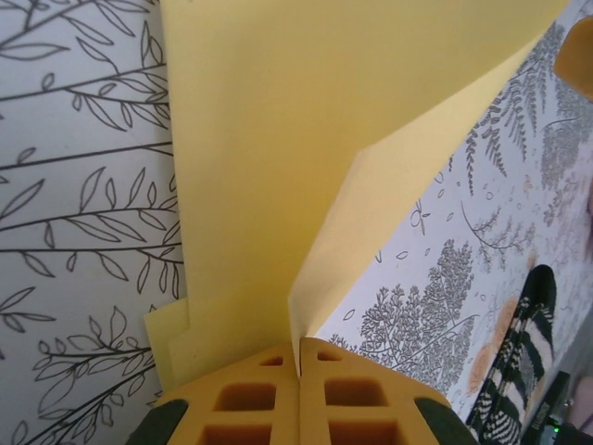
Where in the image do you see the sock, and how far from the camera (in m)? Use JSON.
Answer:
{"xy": [519, 362], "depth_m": 0.246}

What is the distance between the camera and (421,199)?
0.138 m

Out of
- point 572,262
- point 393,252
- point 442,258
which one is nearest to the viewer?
point 393,252

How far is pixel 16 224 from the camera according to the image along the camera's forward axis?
5.6 centimetres

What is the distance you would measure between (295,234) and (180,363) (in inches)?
1.50

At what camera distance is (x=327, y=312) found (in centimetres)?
11.0

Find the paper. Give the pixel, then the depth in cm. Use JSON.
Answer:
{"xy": [306, 139], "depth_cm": 8.2}

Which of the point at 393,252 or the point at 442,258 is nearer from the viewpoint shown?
the point at 393,252

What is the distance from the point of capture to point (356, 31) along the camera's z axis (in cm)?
8.4

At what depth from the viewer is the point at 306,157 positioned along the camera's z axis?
82 mm

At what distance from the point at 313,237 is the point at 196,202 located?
0.093 feet

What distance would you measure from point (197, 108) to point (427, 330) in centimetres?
14.0

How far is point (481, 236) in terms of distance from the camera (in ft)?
0.615

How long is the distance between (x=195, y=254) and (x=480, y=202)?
0.502 feet

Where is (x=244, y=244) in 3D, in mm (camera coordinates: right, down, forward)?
(-11, 5, 81)

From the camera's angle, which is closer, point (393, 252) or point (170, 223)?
point (170, 223)

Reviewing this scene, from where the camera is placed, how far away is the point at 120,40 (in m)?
0.062

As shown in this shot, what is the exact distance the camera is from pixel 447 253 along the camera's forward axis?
163 mm

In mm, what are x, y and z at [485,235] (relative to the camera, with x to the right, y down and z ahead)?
(101, 6, 190)
